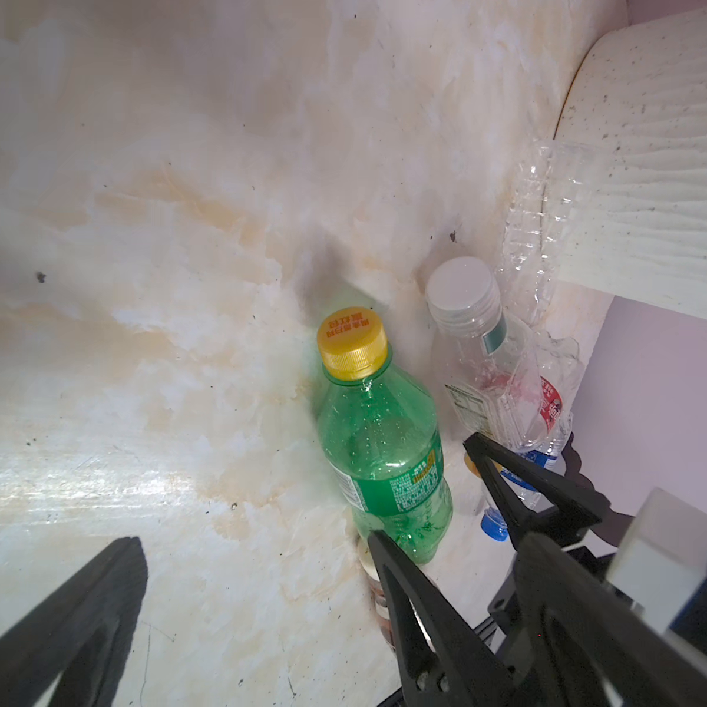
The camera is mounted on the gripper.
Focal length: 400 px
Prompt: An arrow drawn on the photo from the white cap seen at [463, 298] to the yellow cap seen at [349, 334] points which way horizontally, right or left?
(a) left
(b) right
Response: a

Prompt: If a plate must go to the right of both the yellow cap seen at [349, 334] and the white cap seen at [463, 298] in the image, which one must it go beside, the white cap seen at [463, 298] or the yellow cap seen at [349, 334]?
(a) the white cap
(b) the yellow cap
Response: a

